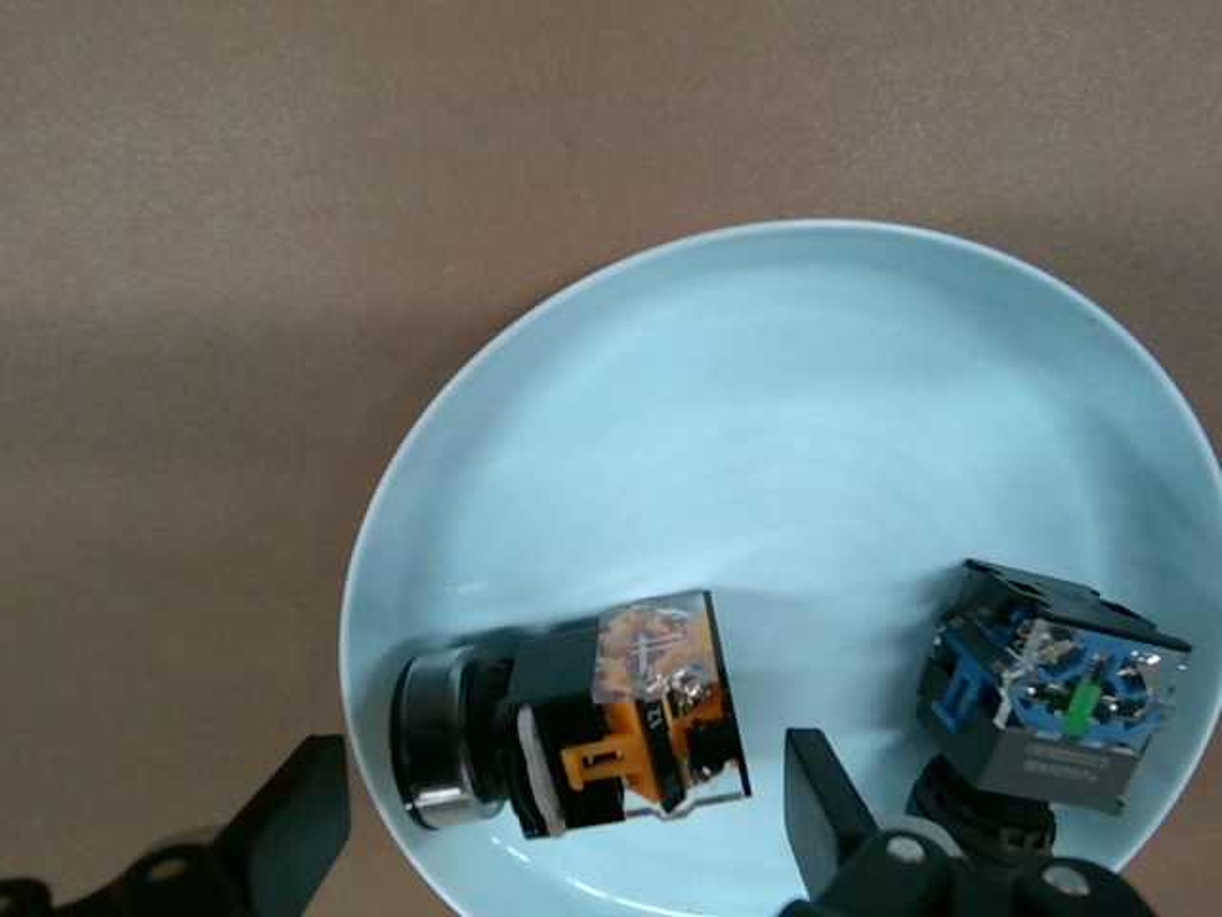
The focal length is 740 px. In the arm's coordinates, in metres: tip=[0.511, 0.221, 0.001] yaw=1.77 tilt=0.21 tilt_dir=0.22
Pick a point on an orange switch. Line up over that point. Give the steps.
Orange switch: pixel (583, 736)
Where the gripper would land: (571, 747)
Gap right in the picture: about 0.004 m
Gap up in the picture: about 0.020 m
Picture right, in the arm's axes = (cos(yaw), sin(yaw)) = (cos(1.77), sin(1.77)) = (-0.198, 0.980)
Picture up, in the arm's axes = (-sin(yaw), cos(yaw)) = (-0.980, -0.198)
Move = gap right * picture right + gap up * picture up = 0.004 * (-0.198, 0.980) + 0.020 * (-0.980, -0.198) = (-0.020, 0.000) m
Goal = tip + move = (0.511, 0.221) + (-0.020, 0.000) = (0.491, 0.221) m
Distance to move = sqrt((-0.020)^2 + 0.000^2) = 0.02000 m
Lined up to begin with (within 0.02 m)? 0.02000 >= 0.02, so no
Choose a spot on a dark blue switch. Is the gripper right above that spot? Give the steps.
Dark blue switch: pixel (1056, 694)
Where the gripper would land: (571, 747)
Gap right in the picture: about 0.096 m
Gap up in the picture: about 0.021 m
Picture right, in the arm's axes = (cos(yaw), sin(yaw)) = (cos(1.77), sin(1.77)) = (-0.198, 0.980)
Picture up, in the arm's axes = (-sin(yaw), cos(yaw)) = (-0.980, -0.198)
Move = gap right * picture right + gap up * picture up = 0.096 * (-0.198, 0.980) + 0.021 * (-0.980, -0.198) = (-0.040, 0.090) m
Goal = tip + move = (0.511, 0.221) + (-0.040, 0.090) = (0.471, 0.311) m
Distance to move = sqrt((-0.040)^2 + 0.090^2) = 0.098 m
Lined up (within 0.02 m)? 0.098 >= 0.02, so no
